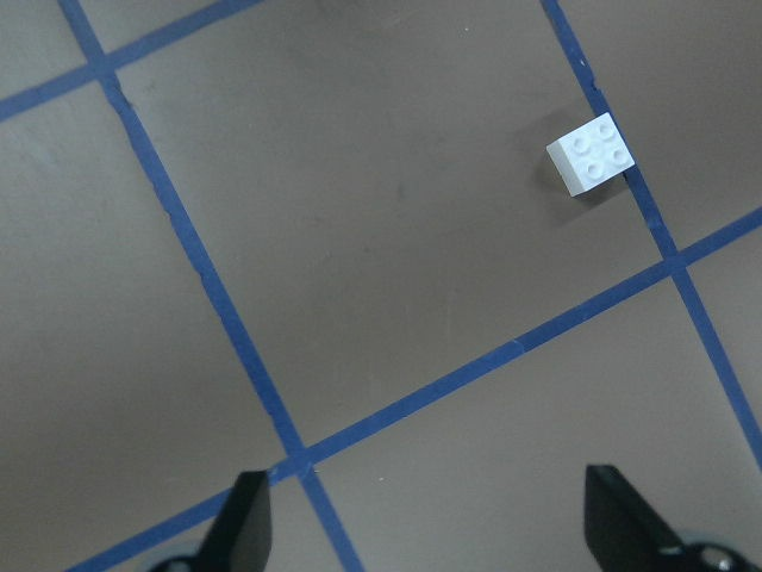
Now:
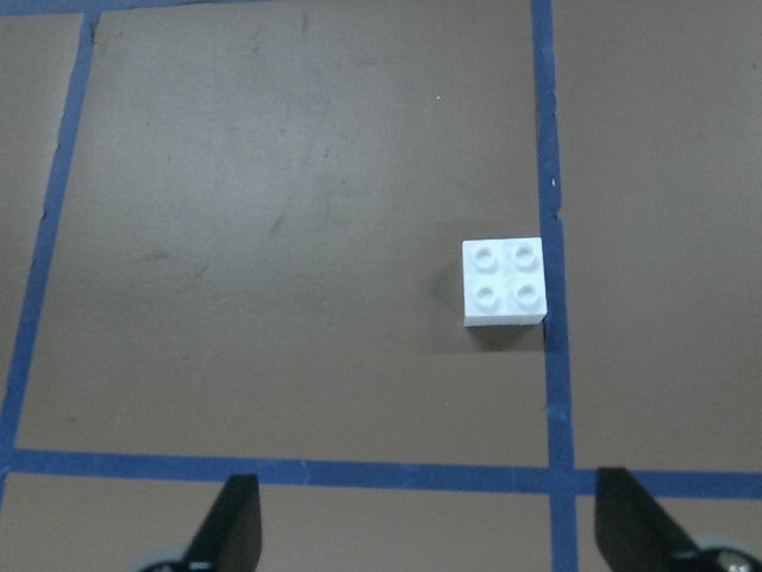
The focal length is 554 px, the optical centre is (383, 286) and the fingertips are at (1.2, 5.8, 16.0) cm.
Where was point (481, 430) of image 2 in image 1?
[614, 258]
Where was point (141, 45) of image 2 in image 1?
[182, 89]
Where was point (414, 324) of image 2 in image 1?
[538, 212]
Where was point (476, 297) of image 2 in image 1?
[588, 174]
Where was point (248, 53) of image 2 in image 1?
[288, 54]
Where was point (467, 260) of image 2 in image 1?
[569, 151]
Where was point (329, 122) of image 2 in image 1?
[389, 86]
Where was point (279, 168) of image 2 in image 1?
[373, 143]
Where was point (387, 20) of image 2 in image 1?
out of view
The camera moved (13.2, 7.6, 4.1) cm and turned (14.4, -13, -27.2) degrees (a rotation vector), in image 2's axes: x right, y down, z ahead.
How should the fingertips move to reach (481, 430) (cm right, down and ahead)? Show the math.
In image 1: (614, 258)
Lens distortion: small
Corrected for the turn = (614, 258) rotated by (-14.4, 13, 27.2) degrees = (740, 564)
Parallax in x = 740 - 481 = 259 px
Pixels from centre = 740 - 383 = 357 px
Depth = (focal length * move right - pixels from centre * move ahead) / parallax = (554 * 13.2 - 357 * 4.1) / 259 = (7312.8 - 1463.7) / 259 = 5849.1 / 259 = 22.6 cm
Right of the camera = (x - centre x) * depth / focal length = (481 - 383) * 22.6 / 554 = 4.0 cm
Down from the camera = (y - centre y) * depth / focal length = (430 - 286) * 22.6 / 554 = 5.9 cm
From the fingertips = (right, down, depth) - fingertips = (4.0, 5.9, 22.6) - (1.2, 5.8, 16.0) = (2.8, 0.1, 6.6) cm
Would closing now pinch that exact spot? no
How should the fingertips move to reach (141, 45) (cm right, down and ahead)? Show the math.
In image 1: (182, 89)
Lens distortion: small
Corrected for the turn = (182, 89) rotated by (-14.4, 13, 27.2) degrees = (389, 202)
Parallax in x = 389 - 141 = 248 px
Pixels from centre = 389 - 383 = 6 px
Depth = (focal length * move right - pixels from centre * move ahead) / parallax = (554 * 13.2 - 6 * 4.1) / 248 = (7312.8 - 24.6) / 248 = 7288.2 / 248 = 29.4 cm
Right of the camera = (x - centre x) * depth / focal length = (141 - 383) * 29.4 / 554 = -12.8 cm
Down from the camera = (y - centre y) * depth / focal length = (45 - 286) * 29.4 / 554 = -12.8 cm
From the fingertips = (right, down, depth) - fingertips = (-12.8, -12.8, 29.4) - (1.2, 5.8, 16.0) = (-14.0, -18.6, 13.4) cm
Would closing now pinch that exact spot? no
